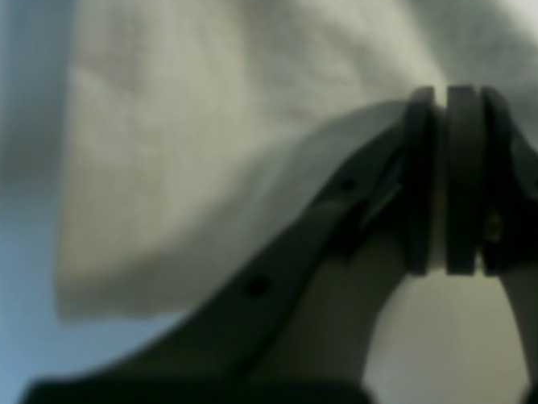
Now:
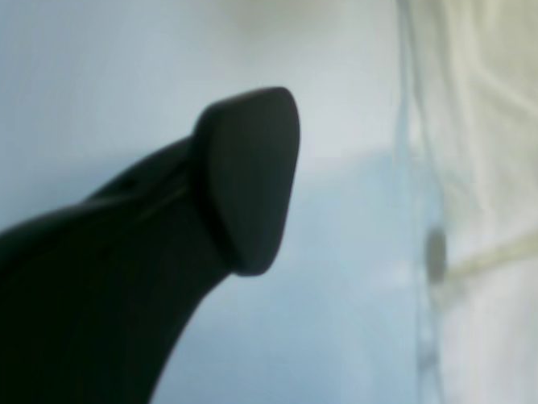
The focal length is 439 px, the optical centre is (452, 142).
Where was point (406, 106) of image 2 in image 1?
out of view
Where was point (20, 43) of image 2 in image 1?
out of view
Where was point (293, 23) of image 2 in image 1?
out of view
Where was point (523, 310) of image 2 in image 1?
[375, 43]
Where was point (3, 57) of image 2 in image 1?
out of view
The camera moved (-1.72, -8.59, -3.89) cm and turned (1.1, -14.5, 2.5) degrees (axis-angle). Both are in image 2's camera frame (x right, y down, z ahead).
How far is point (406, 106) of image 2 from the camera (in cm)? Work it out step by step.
In image 1: out of view, so can't triangulate
Depth: about 17.2 cm
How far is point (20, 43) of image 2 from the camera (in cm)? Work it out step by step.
In image 1: out of view, so can't triangulate
Depth: about 17.5 cm
